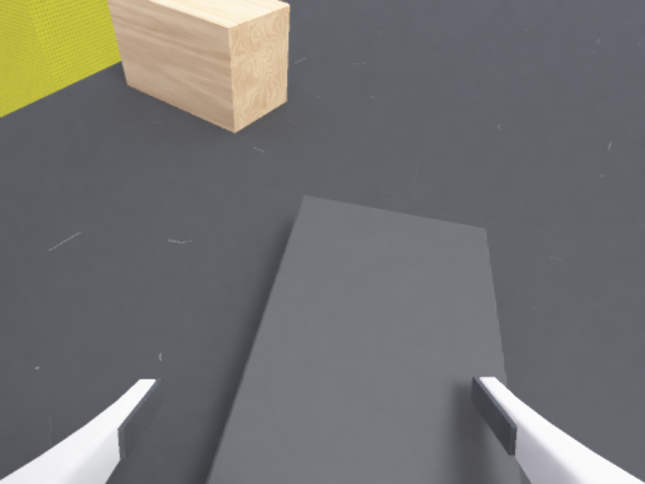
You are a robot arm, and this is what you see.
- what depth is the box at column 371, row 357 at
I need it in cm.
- Maybe 13.8 centimeters.
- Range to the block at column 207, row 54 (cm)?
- 24.1 centimeters or so.
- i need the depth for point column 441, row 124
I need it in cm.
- It's 30.0 centimeters away.
